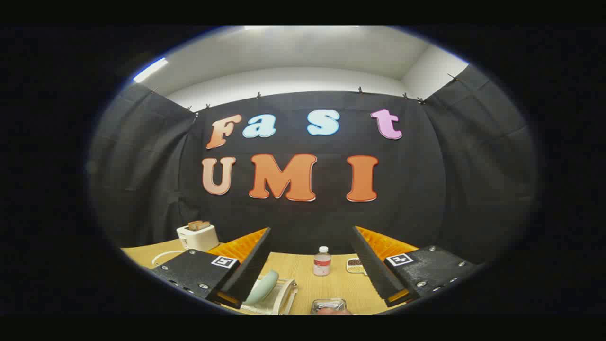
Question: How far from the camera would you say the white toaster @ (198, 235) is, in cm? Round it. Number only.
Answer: 52

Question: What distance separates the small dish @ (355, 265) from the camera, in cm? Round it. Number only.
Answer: 54

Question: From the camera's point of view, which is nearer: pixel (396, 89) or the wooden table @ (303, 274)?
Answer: wooden table @ (303, 274)

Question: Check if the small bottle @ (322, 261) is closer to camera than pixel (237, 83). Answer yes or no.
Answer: yes

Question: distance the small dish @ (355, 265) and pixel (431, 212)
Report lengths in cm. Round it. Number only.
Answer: 59

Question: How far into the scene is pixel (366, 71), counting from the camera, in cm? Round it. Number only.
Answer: 143

